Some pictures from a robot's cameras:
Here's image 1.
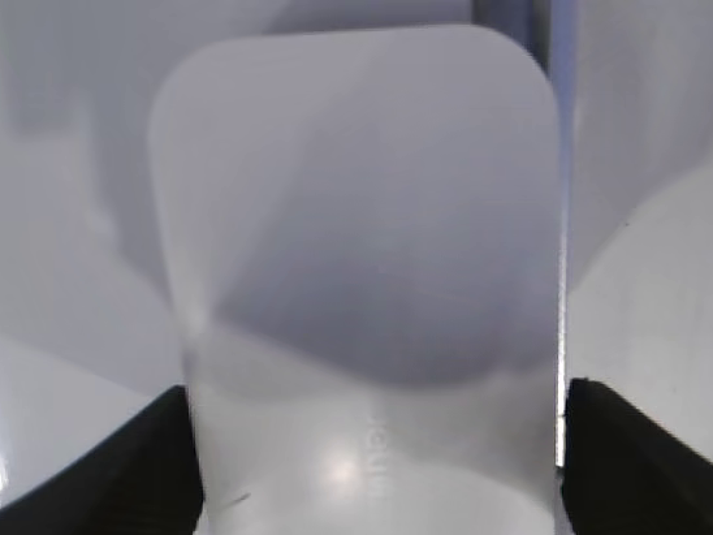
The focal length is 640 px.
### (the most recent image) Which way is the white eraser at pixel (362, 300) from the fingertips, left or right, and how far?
About 0.003 m to the left.

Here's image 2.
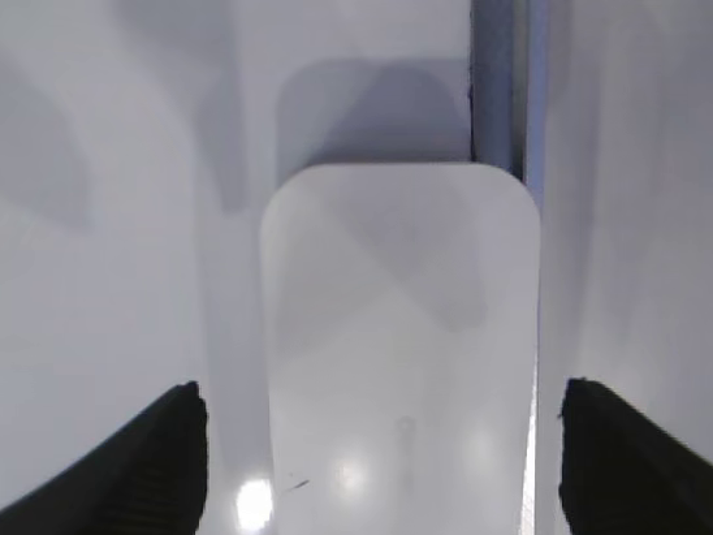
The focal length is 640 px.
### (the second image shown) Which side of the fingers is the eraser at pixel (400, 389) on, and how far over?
About 0.004 m to the right.

